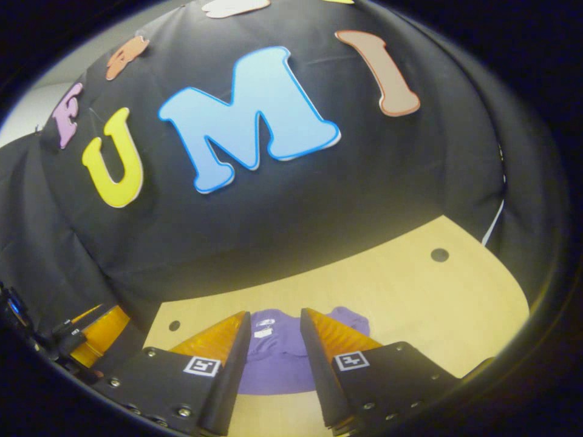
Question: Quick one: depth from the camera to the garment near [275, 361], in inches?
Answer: Depth: 11.7 in.

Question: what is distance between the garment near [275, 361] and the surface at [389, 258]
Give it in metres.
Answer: roughly 0.419 m

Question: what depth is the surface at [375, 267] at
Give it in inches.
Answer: The camera is 19.3 in from the surface at [375, 267].

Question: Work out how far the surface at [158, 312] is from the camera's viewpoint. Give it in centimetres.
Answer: 55.6 cm, roughly.

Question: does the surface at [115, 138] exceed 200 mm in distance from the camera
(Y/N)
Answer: Y

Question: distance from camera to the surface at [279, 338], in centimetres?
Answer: It's 36.2 cm away.

